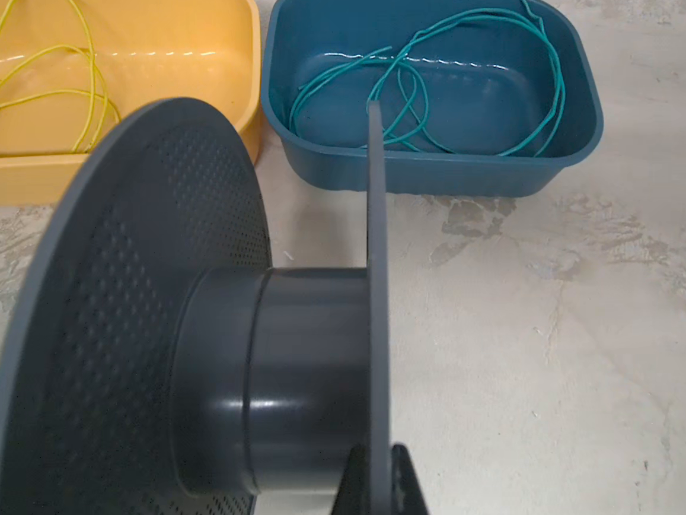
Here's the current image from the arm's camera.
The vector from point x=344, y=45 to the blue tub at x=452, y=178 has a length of 168 mm.
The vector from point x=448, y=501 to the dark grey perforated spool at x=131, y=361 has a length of 216 mm.
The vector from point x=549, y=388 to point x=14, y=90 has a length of 465 mm.
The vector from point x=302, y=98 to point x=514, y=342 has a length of 250 mm.
